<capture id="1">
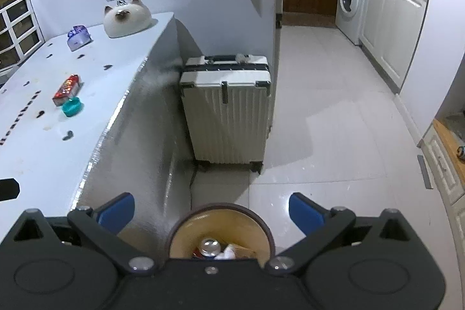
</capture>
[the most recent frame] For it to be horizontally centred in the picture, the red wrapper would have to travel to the right.
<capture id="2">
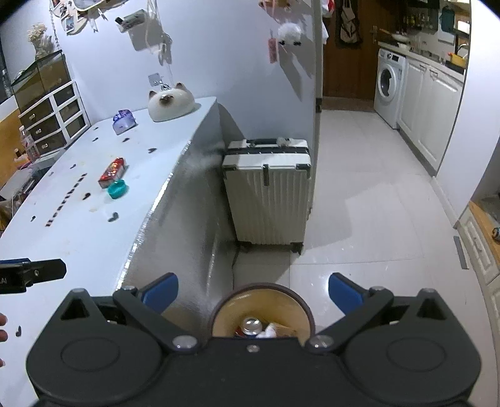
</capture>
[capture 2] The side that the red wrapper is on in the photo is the left.
